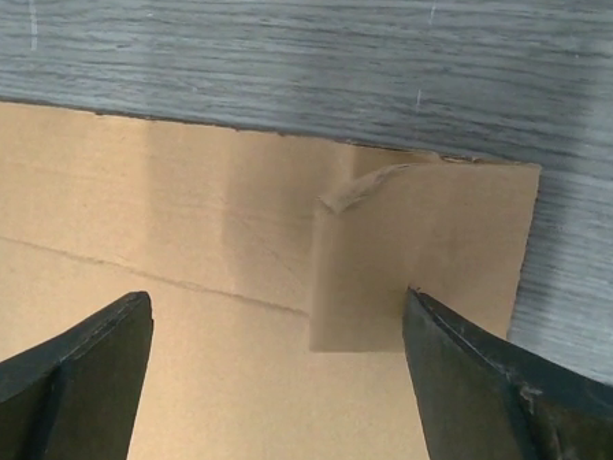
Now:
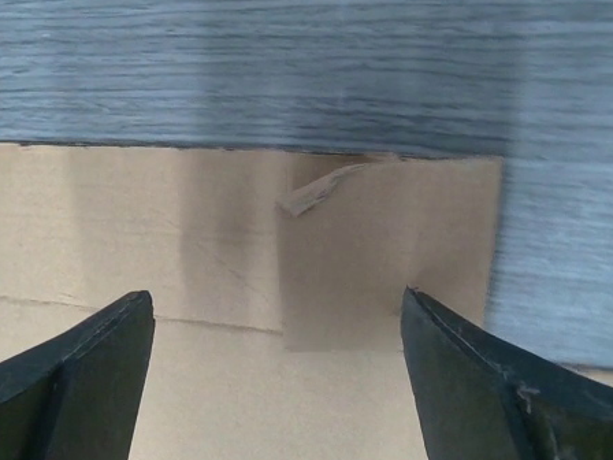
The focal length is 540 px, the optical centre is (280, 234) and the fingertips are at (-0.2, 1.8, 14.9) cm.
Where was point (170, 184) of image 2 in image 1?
[224, 162]
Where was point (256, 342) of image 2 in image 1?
[287, 321]
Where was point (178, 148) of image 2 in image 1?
[236, 129]
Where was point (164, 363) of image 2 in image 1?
[200, 331]
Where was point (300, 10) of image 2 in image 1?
[390, 11]
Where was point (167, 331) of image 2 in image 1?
[205, 301]
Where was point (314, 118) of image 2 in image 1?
[389, 116]
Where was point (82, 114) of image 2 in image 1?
[172, 91]
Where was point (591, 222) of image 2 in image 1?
out of view
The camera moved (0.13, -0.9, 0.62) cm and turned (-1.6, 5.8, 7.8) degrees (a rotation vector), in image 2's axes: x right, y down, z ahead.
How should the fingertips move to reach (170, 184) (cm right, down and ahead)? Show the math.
Match in image 1: (224, 162)
Lens distortion: small
With the camera's turn undone = (224, 162) rotated by (1.6, -5.8, -7.8) degrees = (157, 158)
Disparity in y = 158 − 184 = -26 px
Pixels from centre = 158 − 234 = -76 px
Depth = (focal length × move down − pixels from centre × move ahead) / disparity = (540 × (-0.9) − (-76) × 0.62) / (-26) = (-486 − (-47.12)) / (-26) = -438.88 / (-26) = 16.9 cm
Right of the camera = (x − centre x) × depth / focal length = (170 − 280) × 16.9 / 540 = -3.4 cm
Down from the camera = (y − centre y) × depth / focal length = (184 − 234) × 16.9 / 540 = -1.6 cm
Offset = (right, down, depth) − fingertips = (-3.4, -1.6, 16.9) − (-0.2, 1.8, 14.9) = (-3.2, -3.4, 2.0) cm
Between the fingers? no
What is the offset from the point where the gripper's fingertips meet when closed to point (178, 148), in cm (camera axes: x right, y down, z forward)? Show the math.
Match in image 1: (236, 129)
Lens distortion: small
With the camera's turn undone = (236, 129) rotated by (1.6, -5.8, -7.8) degrees = (165, 122)
Disparity in y = 122 − 148 = -26 px
Pixels from centre = 122 − 234 = -112 px
Depth = (focal length × move down − pixels from centre × move ahead) / disparity = (540 × (-0.9) − (-112) × 0.62) / (-26) = (-486 − (-69.44)) / (-26) = -416.56 / (-26) = 16.0 cm
Right of the camera = (x − centre x) × depth / focal length = (178 − 280) × 16.0 / 540 = -3.0 cm
Down from the camera = (y − centre y) × depth / focal length = (148 − 234) × 16.0 / 540 = -2.5 cm
Offset = (right, down, depth) − fingertips = (-3.0, -2.5, 16.0) − (-0.2, 1.8, 14.9) = (-2.8, -4.3, 1.1) cm
Between the fingers? no
